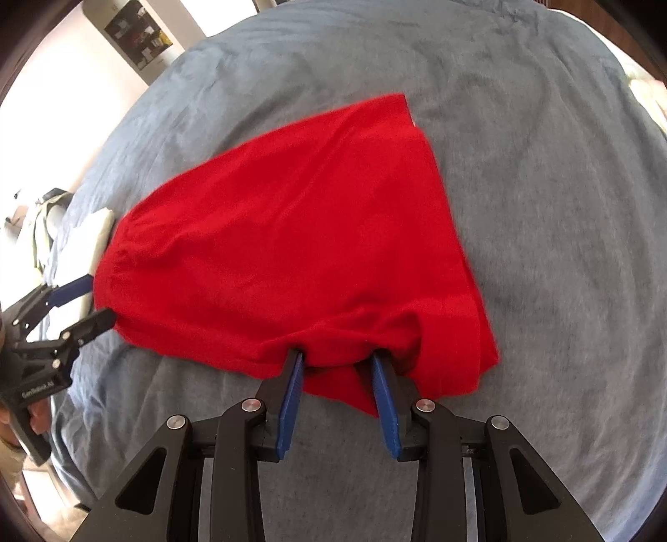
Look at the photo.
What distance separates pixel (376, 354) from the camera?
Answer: 0.107 metres.
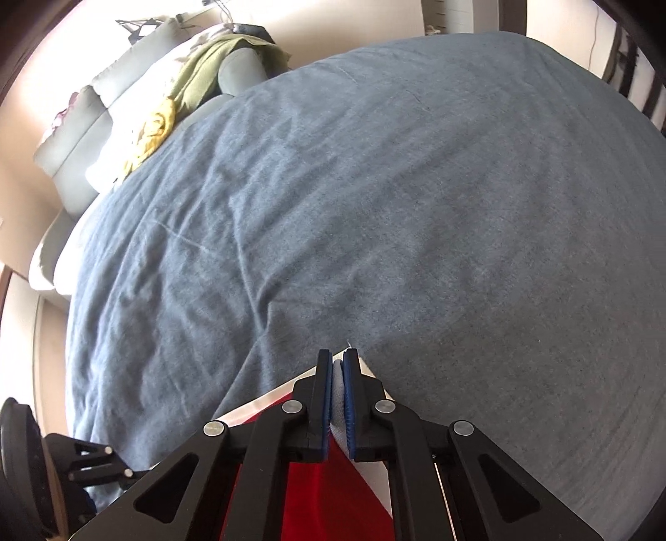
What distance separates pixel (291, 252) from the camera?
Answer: 0.210 metres.
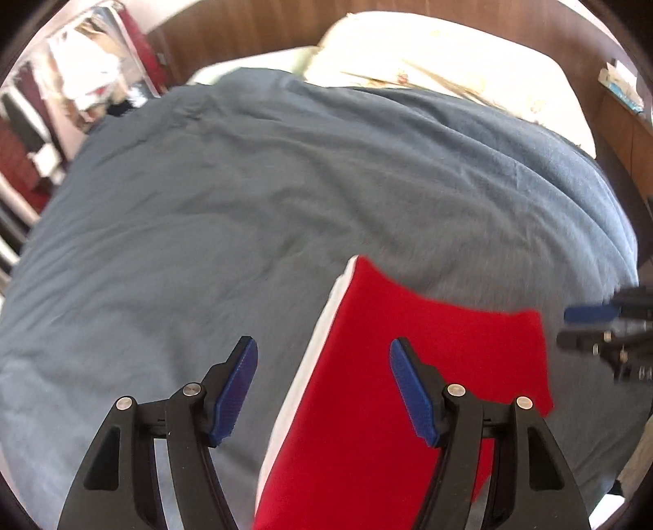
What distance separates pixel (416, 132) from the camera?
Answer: 0.297 metres.
